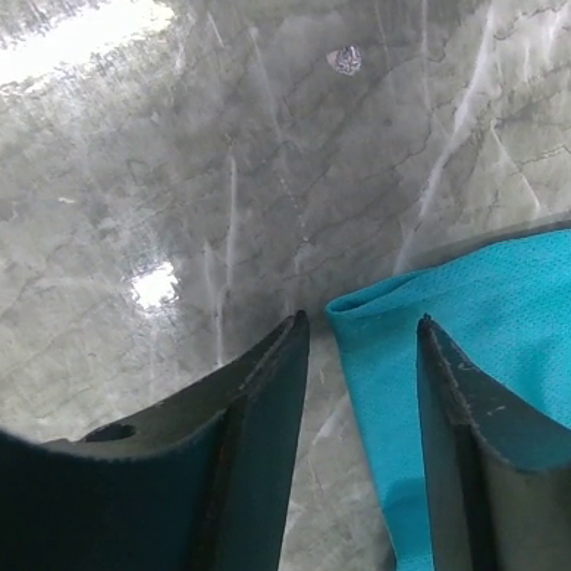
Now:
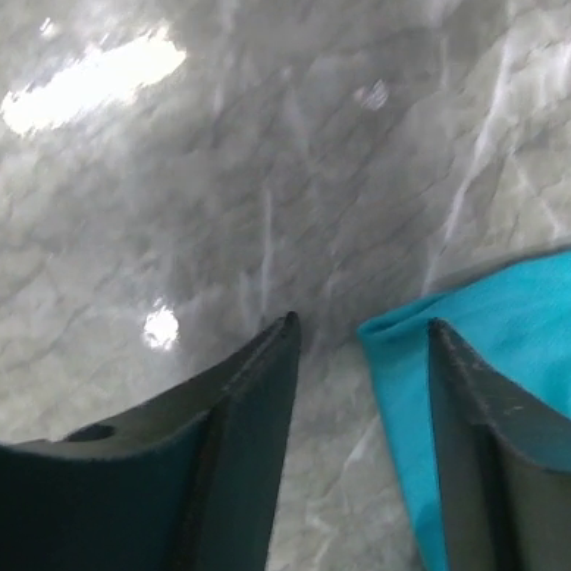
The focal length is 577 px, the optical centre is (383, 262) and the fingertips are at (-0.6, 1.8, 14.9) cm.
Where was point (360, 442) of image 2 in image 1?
[328, 420]
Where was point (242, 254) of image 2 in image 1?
[206, 225]
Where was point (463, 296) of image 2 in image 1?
[437, 274]
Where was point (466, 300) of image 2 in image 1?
[440, 279]
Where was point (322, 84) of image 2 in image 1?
[292, 46]
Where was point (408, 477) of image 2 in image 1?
[377, 457]
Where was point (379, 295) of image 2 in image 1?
[349, 272]
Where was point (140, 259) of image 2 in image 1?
[97, 226]
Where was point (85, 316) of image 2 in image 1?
[39, 285]
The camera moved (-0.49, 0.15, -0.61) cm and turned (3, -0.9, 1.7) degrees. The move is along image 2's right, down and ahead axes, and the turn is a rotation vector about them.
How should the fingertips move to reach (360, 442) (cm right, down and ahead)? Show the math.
Match in image 1: (328, 420)
Lens distortion: small
With the camera's turn undone = (328, 420) rotated by (-3, 0.9, -1.7) degrees = (342, 454)
Disparity in x = 342 - 360 = -18 px
Pixels from centre = 342 - 383 = -41 px
Depth = (focal length × move right - pixels from centre × move ahead) / disparity = (577 × (-0.49) - (-41) × (-0.61)) / (-18) = (-282.73 - 25.01) / (-18) = -307.74 / (-18) = 17.1 cm
Right of the camera = (x - centre x) × depth / focal length = (360 - 383) × 17.1 / 577 = -0.7 cm
Down from the camera = (y - centre y) × depth / focal length = (442 - 262) × 17.1 / 577 = 5.3 cm
From the fingertips = (right, down, depth) - fingertips = (-0.7, 5.3, 17.1) - (-0.6, 1.8, 14.9) = (-0.1, 3.5, 2.2) cm
Would closing now pinch that exact spot? no
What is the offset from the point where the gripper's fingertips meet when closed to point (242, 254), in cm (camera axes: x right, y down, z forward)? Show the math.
Match in image 1: (206, 225)
Lens distortion: small
With the camera's turn undone = (206, 225) rotated by (-3, 0.9, -1.7) degrees = (216, 260)
Disparity in x = 216 - 242 = -26 px
Pixels from centre = 216 - 383 = -167 px
Depth = (focal length × move right - pixels from centre × move ahead) / disparity = (577 × (-0.49) - (-167) × (-0.61)) / (-26) = (-282.73 - 101.87) / (-26) = -384.6 / (-26) = 14.8 cm
Right of the camera = (x - centre x) × depth / focal length = (242 - 383) × 14.8 / 577 = -3.6 cm
Down from the camera = (y - centre y) × depth / focal length = (254 - 262) × 14.8 / 577 = -0.2 cm
From the fingertips = (right, down, depth) - fingertips = (-3.6, -0.2, 14.8) - (-0.6, 1.8, 14.9) = (-3.0, -2.0, -0.1) cm
Would closing now pinch that exact spot? maybe
